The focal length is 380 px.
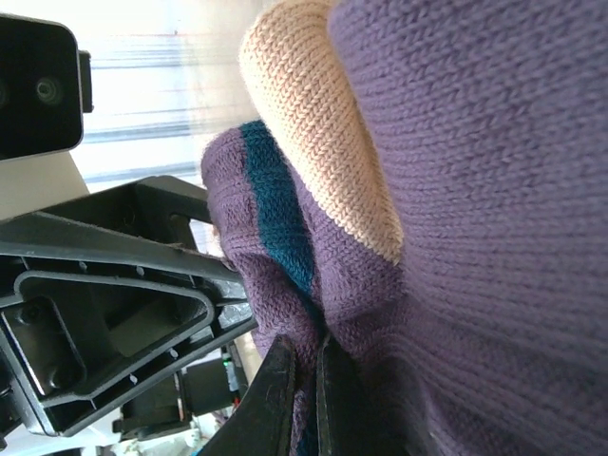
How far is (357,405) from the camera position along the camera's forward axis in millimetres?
63

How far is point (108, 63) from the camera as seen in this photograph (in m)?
0.585

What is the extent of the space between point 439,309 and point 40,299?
4.46 inches

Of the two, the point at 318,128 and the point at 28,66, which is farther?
the point at 28,66

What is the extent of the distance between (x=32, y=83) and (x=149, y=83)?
0.555m

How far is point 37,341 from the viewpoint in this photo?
0.375ft

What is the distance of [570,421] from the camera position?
0.049 metres

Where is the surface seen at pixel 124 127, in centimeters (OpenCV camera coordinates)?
(-29.8, -16.5, 62.7)

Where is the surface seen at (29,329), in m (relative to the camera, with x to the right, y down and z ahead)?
(-0.082, 0.031, 0.112)

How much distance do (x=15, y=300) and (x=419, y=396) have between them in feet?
0.370

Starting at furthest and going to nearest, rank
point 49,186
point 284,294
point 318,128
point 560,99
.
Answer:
point 49,186, point 284,294, point 318,128, point 560,99

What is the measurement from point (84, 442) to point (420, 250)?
48.0cm

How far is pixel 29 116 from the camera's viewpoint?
12.0cm

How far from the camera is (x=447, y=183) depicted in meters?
0.058

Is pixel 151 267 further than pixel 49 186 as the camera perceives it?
No

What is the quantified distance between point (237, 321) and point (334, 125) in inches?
2.61

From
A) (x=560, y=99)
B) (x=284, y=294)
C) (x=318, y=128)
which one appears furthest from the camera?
(x=284, y=294)

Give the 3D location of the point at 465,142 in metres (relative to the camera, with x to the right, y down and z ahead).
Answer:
(0.024, -0.012, 0.054)

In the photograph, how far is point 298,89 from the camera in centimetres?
6.9

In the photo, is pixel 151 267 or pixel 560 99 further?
pixel 151 267

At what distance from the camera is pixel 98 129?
616 mm

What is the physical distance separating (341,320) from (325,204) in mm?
27

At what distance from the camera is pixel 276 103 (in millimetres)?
71
